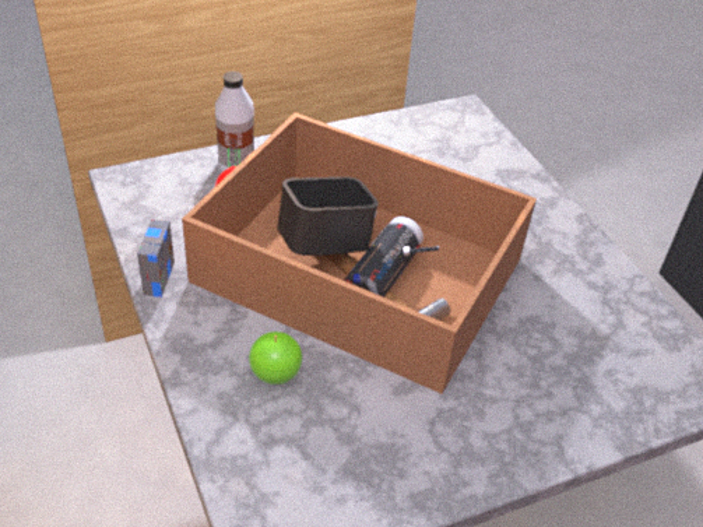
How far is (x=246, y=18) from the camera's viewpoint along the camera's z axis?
167.0 cm

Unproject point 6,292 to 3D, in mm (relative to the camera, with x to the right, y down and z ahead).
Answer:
(-882, 75, 2190)

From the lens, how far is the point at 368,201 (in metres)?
1.227

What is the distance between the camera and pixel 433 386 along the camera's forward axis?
1115 mm

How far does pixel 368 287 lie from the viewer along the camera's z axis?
3.868 ft

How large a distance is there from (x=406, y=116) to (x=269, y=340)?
648 mm

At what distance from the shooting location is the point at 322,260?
4.211 feet

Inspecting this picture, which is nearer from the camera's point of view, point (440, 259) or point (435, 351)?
point (435, 351)

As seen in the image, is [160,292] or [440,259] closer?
[160,292]

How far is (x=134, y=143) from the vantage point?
175.1 centimetres

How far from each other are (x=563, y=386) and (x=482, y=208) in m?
0.295

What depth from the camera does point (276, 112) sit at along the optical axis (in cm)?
184.4

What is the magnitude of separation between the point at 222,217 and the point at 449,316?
35.5cm

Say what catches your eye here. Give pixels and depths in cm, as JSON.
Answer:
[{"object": "bin", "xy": [326, 224], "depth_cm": 117.6}, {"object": "bottle", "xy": [234, 122], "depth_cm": 135.3}, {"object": "jar", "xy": [386, 257], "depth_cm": 121.0}, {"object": "box", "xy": [155, 257], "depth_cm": 115.9}]

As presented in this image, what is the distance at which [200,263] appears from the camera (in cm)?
119.6

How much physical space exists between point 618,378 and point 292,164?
603 millimetres

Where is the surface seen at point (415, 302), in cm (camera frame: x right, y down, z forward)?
(9.2, 5.6, 123.2)

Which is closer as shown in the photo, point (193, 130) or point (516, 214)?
point (516, 214)
